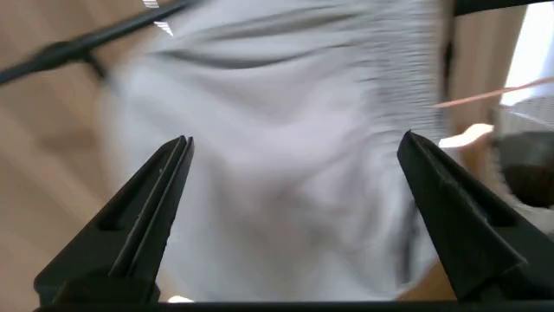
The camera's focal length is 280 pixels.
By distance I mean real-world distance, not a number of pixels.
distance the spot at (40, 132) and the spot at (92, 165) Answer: approximately 5.1 inches
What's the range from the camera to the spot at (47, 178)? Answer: approximately 26.3 inches
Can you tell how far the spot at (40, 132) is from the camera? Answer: approximately 24.0 inches
